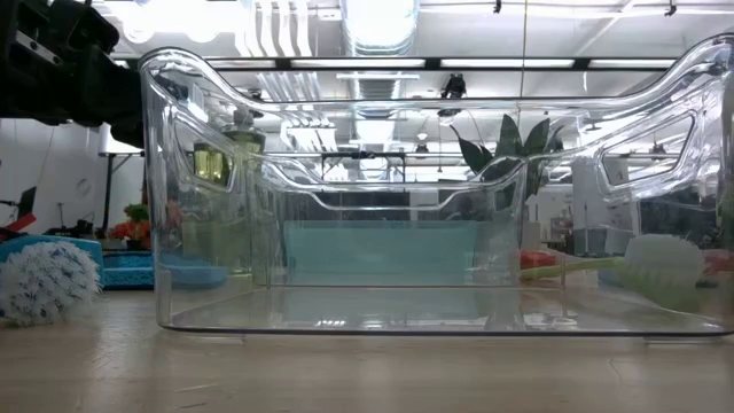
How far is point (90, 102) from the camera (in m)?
0.33
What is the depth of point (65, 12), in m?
0.35
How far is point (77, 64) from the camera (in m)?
0.33
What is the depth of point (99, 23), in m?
0.37
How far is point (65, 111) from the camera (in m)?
0.34
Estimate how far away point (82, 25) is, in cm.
35.4
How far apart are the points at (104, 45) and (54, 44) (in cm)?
5.1
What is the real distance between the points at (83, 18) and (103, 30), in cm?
2.4
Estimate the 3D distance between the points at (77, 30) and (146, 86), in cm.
8.6
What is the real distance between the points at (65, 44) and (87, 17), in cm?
3.4
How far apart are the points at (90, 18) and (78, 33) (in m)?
0.02
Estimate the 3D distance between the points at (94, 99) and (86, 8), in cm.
9.3
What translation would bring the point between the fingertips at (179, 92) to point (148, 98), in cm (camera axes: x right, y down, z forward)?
-2.3, 0.9, -1.2
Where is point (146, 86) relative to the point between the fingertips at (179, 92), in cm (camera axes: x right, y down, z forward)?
-2.6, -0.2, -1.1
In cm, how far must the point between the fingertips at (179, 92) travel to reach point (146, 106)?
3.3
